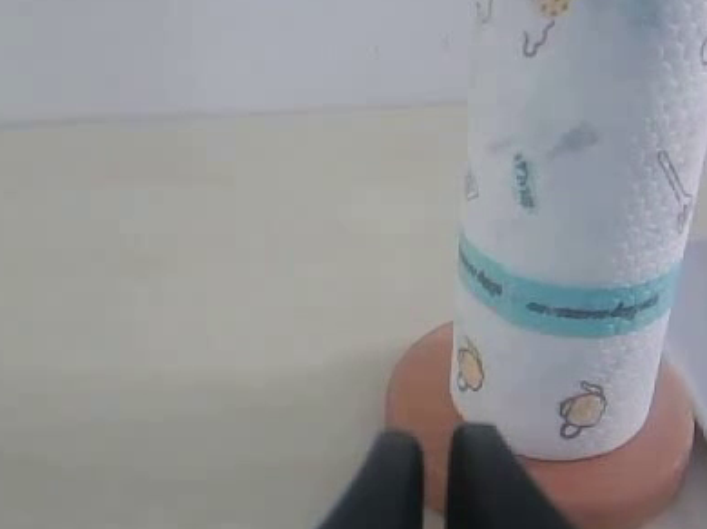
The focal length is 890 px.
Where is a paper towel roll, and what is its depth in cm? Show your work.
Pixel: (595, 174)
Opposite edges: (467, 168), (699, 182)
Size in the image = sqrt((699 - 467)**2 + (182 - 168)**2) = 232 px
Physical size ~ 7.1 cm
Distance from the camera = focal length * physical size / size in the image = 890 * 7.1 / 232 = 27.2 cm
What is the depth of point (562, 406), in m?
0.321
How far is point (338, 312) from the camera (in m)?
0.465
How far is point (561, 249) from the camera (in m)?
0.276
